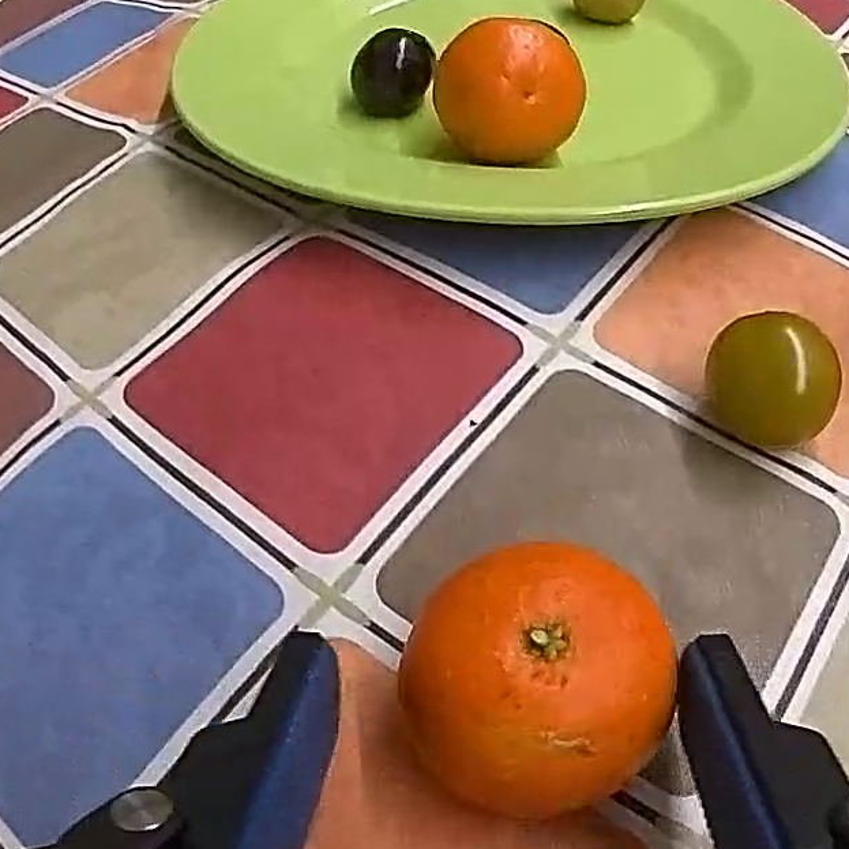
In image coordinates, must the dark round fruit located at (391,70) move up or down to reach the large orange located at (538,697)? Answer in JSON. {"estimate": "down"}
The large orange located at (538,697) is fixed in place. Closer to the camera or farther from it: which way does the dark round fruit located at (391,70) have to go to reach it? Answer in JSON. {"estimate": "closer"}
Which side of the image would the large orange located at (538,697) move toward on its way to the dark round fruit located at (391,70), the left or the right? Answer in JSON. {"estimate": "left"}
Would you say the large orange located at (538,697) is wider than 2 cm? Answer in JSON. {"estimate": true}
